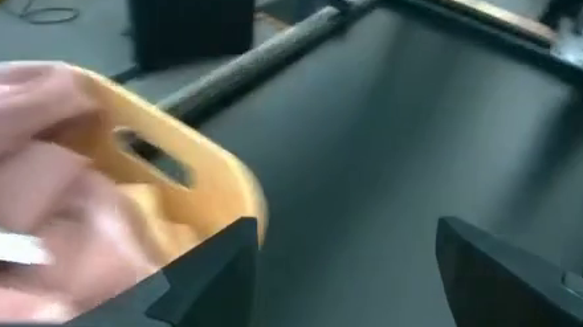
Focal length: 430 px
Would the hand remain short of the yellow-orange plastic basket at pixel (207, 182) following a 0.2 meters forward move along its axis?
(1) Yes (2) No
(2) No
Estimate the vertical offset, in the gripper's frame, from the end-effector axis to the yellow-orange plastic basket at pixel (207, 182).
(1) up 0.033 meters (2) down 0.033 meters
(2) down 0.033 meters
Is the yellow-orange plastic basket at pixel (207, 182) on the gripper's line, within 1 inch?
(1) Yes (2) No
(2) No
